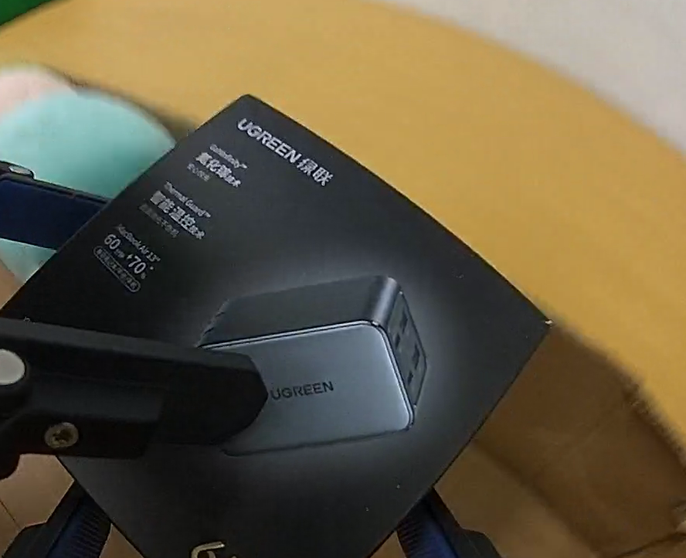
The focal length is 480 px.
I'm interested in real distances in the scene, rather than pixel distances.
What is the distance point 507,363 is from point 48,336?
97mm

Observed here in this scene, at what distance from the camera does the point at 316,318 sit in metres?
0.099

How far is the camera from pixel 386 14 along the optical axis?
0.558 metres

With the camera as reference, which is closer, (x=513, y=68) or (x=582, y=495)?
(x=582, y=495)

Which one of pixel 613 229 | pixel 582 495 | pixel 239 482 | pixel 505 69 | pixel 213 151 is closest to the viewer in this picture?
pixel 239 482

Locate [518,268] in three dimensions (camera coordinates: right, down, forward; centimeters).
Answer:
(11.2, -0.9, 29.0)

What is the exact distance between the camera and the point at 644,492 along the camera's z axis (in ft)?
0.545

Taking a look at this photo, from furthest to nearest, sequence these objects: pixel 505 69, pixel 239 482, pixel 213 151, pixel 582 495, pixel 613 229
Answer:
1. pixel 505 69
2. pixel 613 229
3. pixel 582 495
4. pixel 213 151
5. pixel 239 482

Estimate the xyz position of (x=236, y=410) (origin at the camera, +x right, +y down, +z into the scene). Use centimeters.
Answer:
(-2.1, 2.7, 9.2)

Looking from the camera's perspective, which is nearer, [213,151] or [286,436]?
[286,436]

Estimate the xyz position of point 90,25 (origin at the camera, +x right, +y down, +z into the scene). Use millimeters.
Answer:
(-309, -353, 505)

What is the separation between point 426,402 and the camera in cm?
10.3

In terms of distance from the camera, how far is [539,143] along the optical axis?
39.3 centimetres

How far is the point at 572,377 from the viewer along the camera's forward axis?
17.4 centimetres

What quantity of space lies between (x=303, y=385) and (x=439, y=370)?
0.104ft

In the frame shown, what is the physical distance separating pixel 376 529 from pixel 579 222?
1.018 feet

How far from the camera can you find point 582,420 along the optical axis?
17.7 centimetres

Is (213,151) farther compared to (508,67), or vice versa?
(508,67)

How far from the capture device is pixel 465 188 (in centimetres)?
33.2

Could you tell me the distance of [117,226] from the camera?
11.5 centimetres

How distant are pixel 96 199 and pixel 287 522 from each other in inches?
4.39

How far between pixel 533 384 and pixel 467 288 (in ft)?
0.309

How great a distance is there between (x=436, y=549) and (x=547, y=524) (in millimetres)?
134
